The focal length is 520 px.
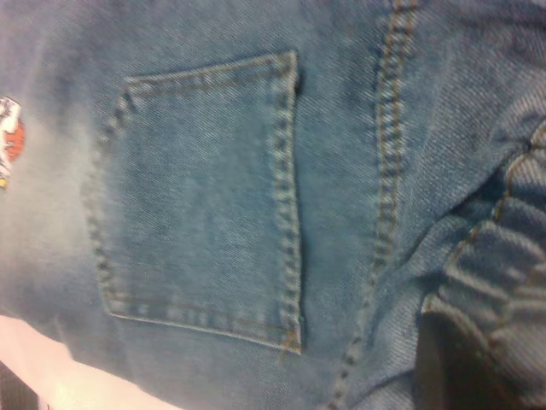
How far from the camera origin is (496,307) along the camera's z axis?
118mm

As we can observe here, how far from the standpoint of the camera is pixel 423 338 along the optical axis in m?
0.110
